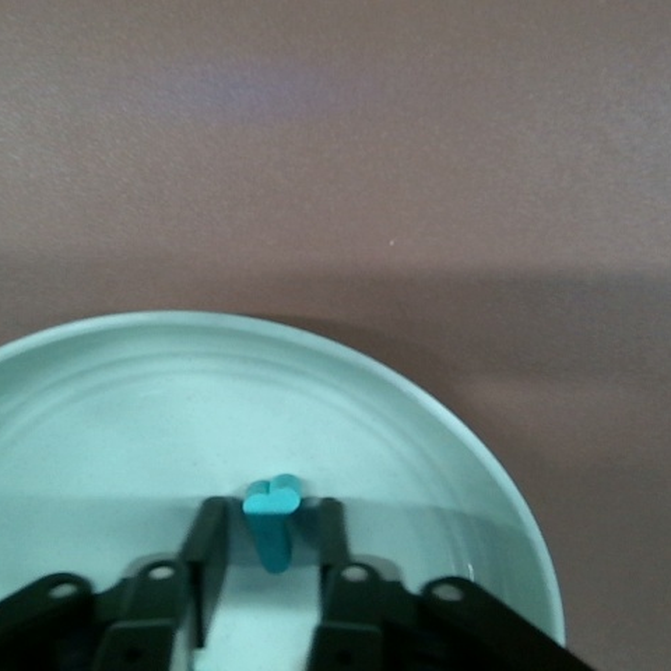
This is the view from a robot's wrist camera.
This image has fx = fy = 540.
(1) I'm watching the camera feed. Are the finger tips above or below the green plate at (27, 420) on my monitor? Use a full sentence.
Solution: The finger tips appear below the green plate at (27, 420) in the image.
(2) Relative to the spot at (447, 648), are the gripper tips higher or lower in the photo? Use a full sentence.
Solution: In the photo, the gripper tips appear higher than the spot at (447, 648).
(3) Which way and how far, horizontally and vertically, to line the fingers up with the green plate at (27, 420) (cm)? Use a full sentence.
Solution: Before approaching the green plate at (27, 420), the arm must first move 6.6 cm left and 3.9 cm up.
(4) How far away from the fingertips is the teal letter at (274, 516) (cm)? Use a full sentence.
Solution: From the fingertips, the distance to the teal letter at (274, 516) comes to 2.1 cm.
